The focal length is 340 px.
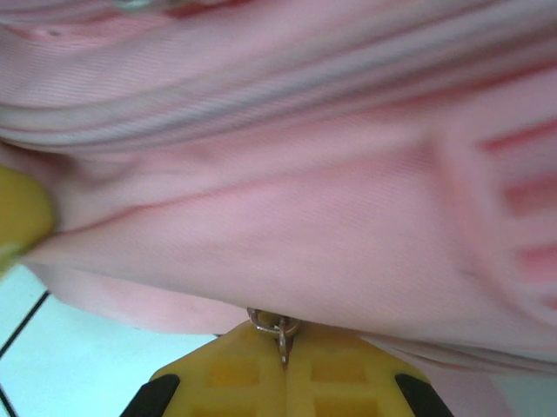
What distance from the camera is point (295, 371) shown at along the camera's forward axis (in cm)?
6.6

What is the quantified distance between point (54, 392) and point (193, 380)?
13.6cm

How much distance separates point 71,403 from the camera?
15.0 cm

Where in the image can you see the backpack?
[304,216]

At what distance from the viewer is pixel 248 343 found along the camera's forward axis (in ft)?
0.25

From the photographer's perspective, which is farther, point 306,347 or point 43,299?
point 43,299

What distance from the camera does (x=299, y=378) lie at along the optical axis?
0.06 meters

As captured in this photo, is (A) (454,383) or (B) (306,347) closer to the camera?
(B) (306,347)

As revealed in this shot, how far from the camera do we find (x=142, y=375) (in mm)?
143

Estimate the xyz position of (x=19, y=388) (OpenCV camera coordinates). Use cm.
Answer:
(-12.1, 8.3, 16.0)

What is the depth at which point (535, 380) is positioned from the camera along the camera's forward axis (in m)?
0.10

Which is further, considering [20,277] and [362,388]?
[20,277]

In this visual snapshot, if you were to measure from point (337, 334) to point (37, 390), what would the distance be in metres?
0.16

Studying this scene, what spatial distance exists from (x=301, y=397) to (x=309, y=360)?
0.036 feet

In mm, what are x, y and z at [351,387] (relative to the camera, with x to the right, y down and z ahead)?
(13, 31, 61)

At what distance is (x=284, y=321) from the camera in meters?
0.08

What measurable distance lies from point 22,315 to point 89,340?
0.04 metres

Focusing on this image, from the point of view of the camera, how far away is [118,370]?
5.78 inches
